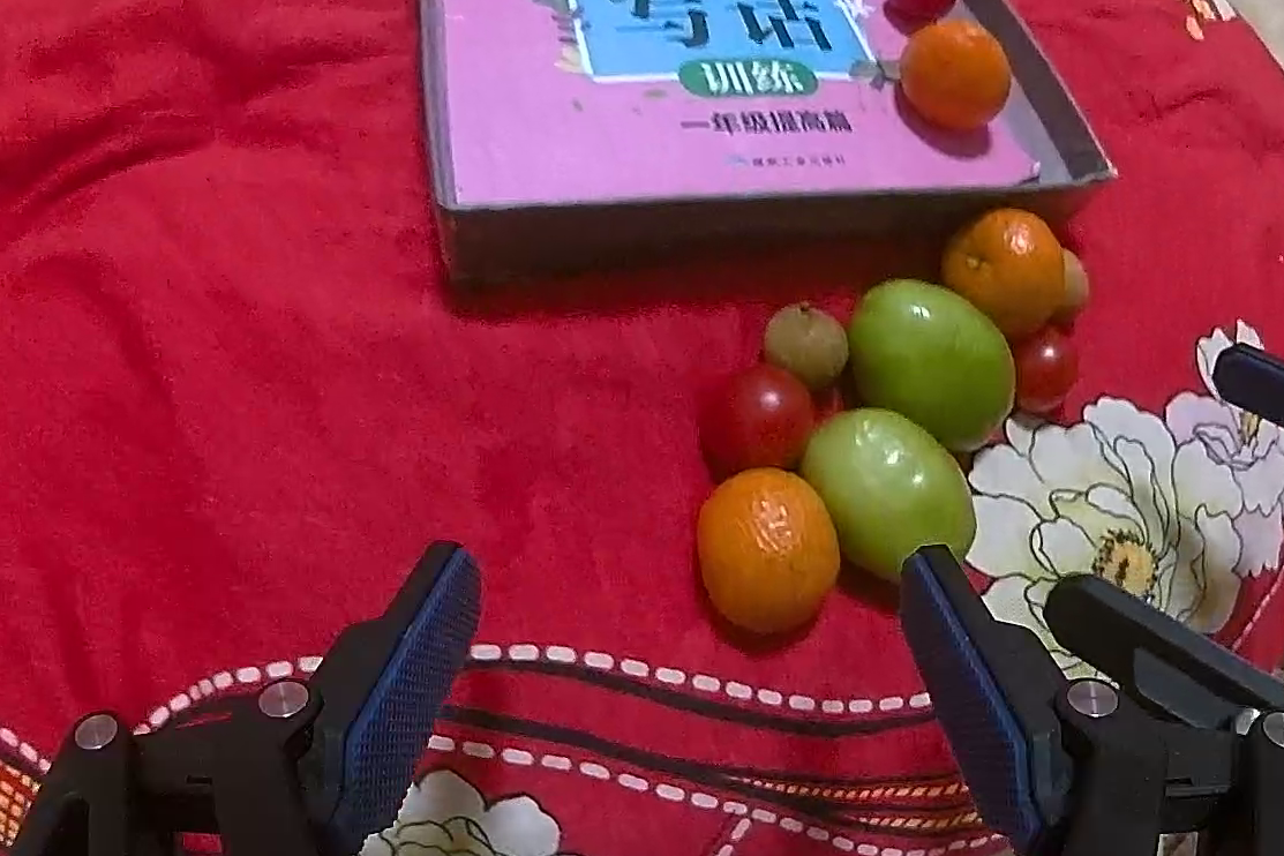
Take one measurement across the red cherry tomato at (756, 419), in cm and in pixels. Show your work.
Actual size ~ 3.0 cm
Edges: (699, 428), (814, 411)
Size in pixels = sqrt((814 - 699)**2 + (428 - 411)**2) = 116 px
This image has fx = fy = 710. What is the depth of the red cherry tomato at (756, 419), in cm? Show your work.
Distance from the camera = focal length * actual size / size in pixels = 710 * 3.0 / 116 = 18.4 cm
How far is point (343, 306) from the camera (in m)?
0.17
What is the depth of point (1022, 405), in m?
0.21
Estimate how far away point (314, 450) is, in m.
0.16
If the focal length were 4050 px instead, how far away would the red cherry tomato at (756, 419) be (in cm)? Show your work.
Distance from the camera = focal length * actual size / size in pixels = 4050 * 3.0 / 116 = 104.7 cm
